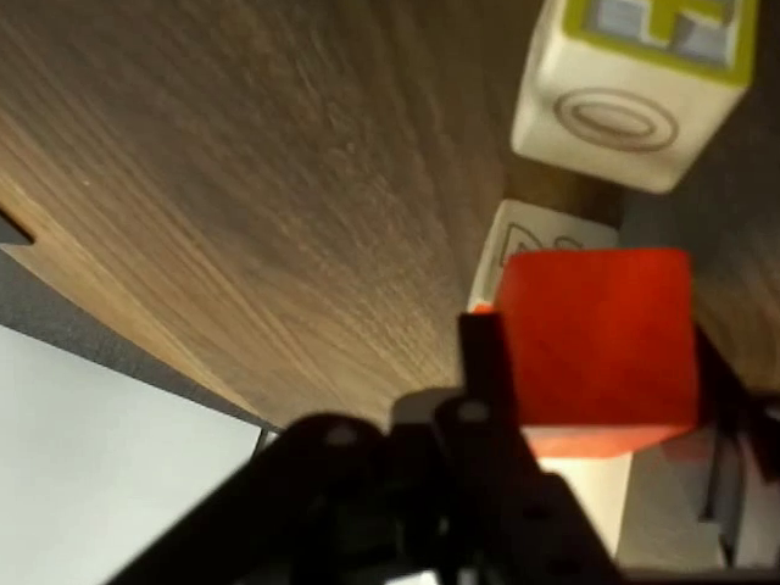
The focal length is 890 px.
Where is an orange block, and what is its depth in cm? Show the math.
Pixel: (592, 306)
Edges: (510, 359), (693, 344)
Apparent size = √((693 - 510)² + (359 - 344)²) = 184 px
Actual size ≈ 3.1 cm
Distance from the camera = focal length · actual size / apparent size = 890 · 3.1 / 184 = 15.0 cm
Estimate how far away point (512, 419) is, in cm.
12.5
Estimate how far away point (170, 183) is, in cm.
26.6
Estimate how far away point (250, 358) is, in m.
0.386
